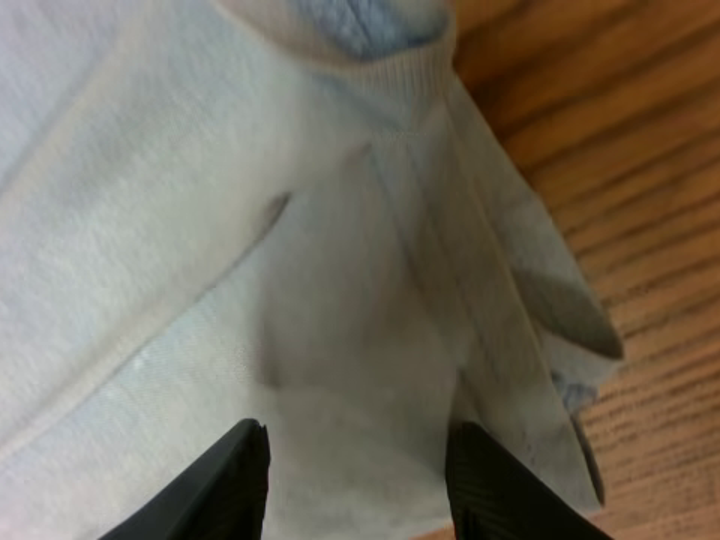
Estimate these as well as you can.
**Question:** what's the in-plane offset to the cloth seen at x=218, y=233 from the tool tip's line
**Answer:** Move 1.1 inches left and 1.4 inches up.

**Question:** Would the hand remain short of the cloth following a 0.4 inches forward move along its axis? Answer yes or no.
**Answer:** yes

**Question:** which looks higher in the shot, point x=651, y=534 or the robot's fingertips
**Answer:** The robot's fingertips are higher in the shot.

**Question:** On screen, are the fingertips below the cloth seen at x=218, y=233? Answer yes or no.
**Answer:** Yes.

